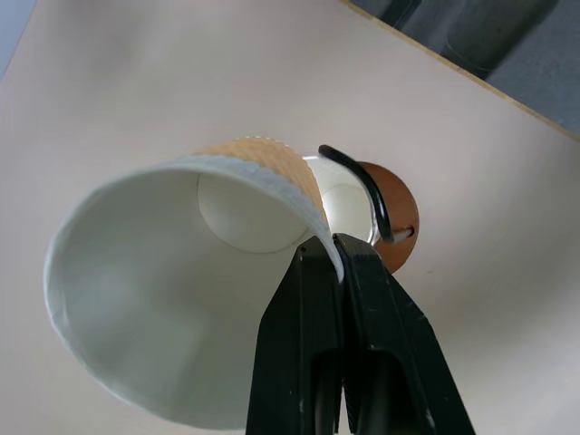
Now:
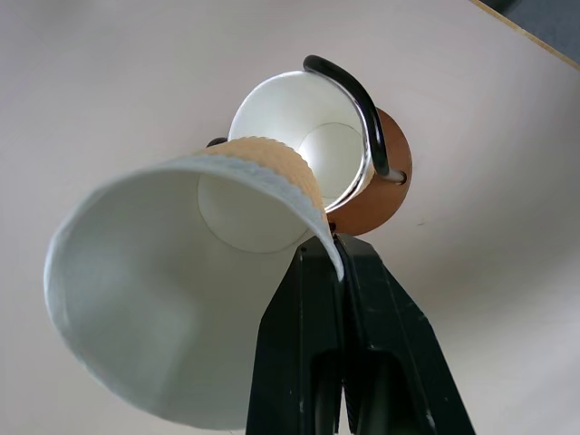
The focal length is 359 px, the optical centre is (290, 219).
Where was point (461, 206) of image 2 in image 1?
[466, 255]
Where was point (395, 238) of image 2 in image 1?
[406, 285]
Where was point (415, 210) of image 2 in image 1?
[423, 259]
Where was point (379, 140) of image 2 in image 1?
[383, 215]
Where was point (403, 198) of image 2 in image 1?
[412, 248]
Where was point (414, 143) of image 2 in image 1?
[420, 199]
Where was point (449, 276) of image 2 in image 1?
[458, 320]
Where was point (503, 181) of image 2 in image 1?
[503, 232]
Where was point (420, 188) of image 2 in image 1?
[427, 239]
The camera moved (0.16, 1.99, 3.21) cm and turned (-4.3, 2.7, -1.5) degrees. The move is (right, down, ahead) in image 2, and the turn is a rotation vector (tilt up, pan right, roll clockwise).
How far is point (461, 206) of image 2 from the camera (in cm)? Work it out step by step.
Match in image 1: (466, 255)
Lens distortion: small
Corrected for the turn = (466, 255) rotated by (4.3, -2.7, 1.5) degrees = (444, 232)
Parallax in y = 232 − 206 = 26 px
Pixels from centre = 232 − 219 = 13 px
Depth = (focal length × move down − pixels from centre × move ahead) ÷ parallax = (359 × 1.99 − 13 × 3.21) ÷ 26 = (714.41 − 41.73) ÷ 26 = 672.68 ÷ 26 = 25.9 cm
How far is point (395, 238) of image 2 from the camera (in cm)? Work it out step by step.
Match in image 1: (406, 285)
Lens distortion: small
Corrected for the turn = (406, 285) rotated by (4.3, -2.7, 1.5) degrees = (385, 259)
Parallax in y = 259 − 238 = 21 px
Pixels from centre = 259 − 219 = 40 px
Depth = (focal length × move down − pixels from centre × move ahead) ÷ parallax = (359 × 1.99 − 40 × 3.21) ÷ 21 = (714.41 − 128.4) ÷ 21 = 586.01 ÷ 21 = 27.9 cm
